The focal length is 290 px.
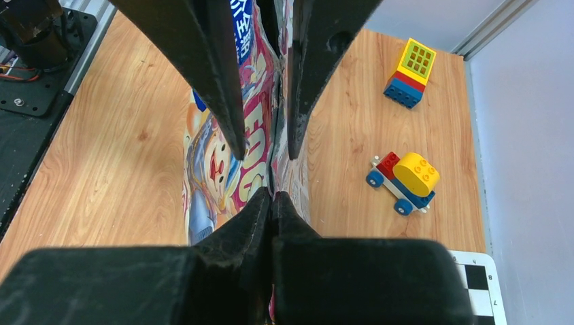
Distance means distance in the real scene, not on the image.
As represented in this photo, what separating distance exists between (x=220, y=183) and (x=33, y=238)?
323mm

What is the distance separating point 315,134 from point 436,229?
0.852ft

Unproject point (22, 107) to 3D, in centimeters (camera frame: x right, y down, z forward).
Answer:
(-37.9, -7.9, 41.0)

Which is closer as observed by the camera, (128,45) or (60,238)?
(60,238)

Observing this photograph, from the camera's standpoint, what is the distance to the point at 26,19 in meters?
0.34

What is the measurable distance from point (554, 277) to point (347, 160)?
1.089ft

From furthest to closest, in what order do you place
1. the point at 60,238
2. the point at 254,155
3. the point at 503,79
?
the point at 503,79, the point at 60,238, the point at 254,155

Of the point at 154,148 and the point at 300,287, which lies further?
the point at 154,148

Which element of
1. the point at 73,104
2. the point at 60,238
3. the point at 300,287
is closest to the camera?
the point at 300,287

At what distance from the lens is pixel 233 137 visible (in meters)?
0.13

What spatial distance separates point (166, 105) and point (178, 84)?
0.04 meters

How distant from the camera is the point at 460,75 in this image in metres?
0.64

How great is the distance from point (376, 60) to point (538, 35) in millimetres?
277

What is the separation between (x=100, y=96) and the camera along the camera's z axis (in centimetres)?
44.9

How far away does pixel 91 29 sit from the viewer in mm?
479

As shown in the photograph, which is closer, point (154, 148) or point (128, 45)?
point (154, 148)

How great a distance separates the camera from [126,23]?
506 millimetres

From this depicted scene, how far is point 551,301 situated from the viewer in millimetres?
412

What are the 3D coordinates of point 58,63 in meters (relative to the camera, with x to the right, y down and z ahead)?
(-0.344, -0.149, 0.430)

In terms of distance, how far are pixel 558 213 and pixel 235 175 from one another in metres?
0.49

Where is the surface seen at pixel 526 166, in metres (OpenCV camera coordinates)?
(0.400, 0.007, 0.486)

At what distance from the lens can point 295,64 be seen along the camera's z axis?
101 mm

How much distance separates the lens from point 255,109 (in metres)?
0.17
